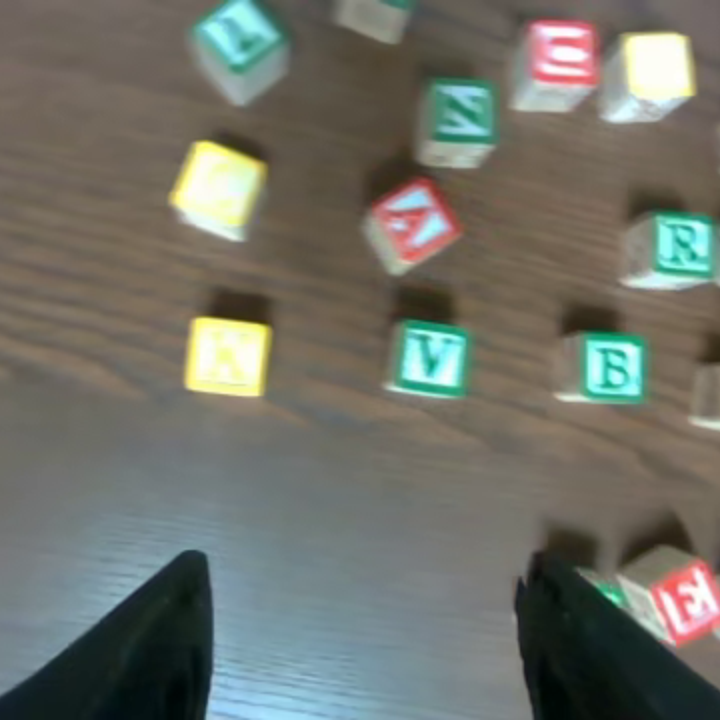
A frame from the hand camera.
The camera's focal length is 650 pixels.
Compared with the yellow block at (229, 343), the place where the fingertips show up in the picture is lower.
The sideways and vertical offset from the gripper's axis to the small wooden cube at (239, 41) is 5.2 cm to the left and 7.3 cm up.
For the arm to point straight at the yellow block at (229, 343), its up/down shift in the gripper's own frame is 3.9 cm down.
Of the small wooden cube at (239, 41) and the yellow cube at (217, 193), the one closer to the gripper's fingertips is the yellow cube.
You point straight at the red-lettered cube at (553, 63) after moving 8.8 cm to the right and 6.4 cm up.
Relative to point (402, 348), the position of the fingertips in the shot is lower.
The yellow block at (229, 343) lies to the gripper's left.
